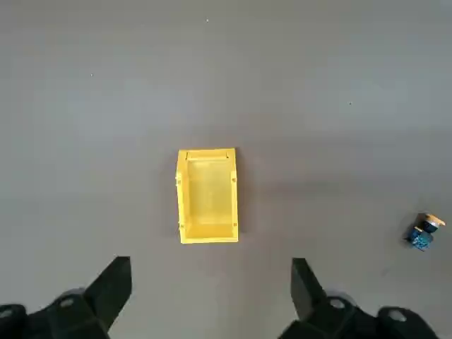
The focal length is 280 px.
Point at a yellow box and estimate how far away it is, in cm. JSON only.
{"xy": [206, 172], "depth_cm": 58.8}
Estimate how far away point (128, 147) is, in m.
0.577
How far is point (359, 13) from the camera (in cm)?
53.3
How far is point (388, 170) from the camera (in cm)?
59.2
